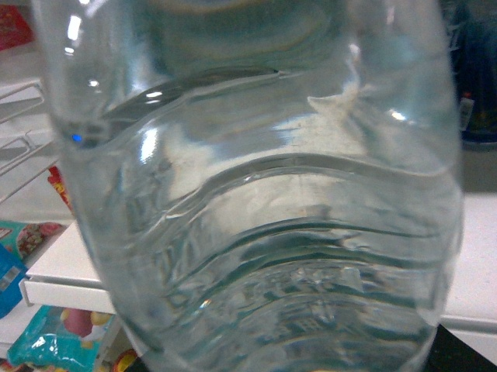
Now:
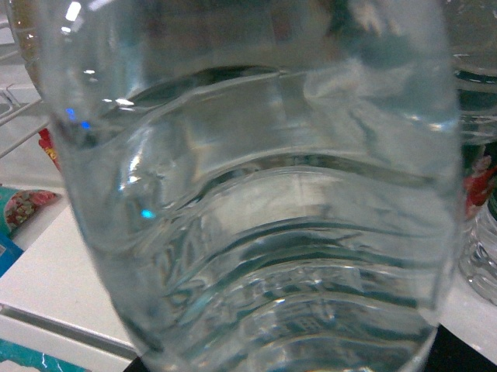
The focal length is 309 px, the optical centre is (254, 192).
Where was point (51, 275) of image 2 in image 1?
[75, 257]
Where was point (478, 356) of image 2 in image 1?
on the gripper
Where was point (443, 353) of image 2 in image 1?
on the gripper
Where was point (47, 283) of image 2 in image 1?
[72, 262]
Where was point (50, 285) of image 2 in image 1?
[74, 264]
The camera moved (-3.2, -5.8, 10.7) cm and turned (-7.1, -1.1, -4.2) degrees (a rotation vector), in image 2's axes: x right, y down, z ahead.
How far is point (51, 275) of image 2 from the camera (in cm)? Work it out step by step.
Same point in image 1: (75, 257)
Lens distortion: small
Without the rotation = (75, 257) rotated by (7.1, 1.1, 4.2) degrees = (83, 205)
Disparity in y = 205 - 275 = -70 px
Pixels from centre = 205 - 192 = 13 px
Depth = (focal length * move down - pixels from centre * move ahead) / disparity = (309 * (-5.8) - 13 * 10.7) / (-70) = (-1792.2 - 139.1) / (-70) = -1931.3 / (-70) = 27.6 cm
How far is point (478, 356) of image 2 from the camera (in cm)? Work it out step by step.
Same point in image 1: it moves with the camera, so can't triangulate
Depth by eye: about 5.9 cm
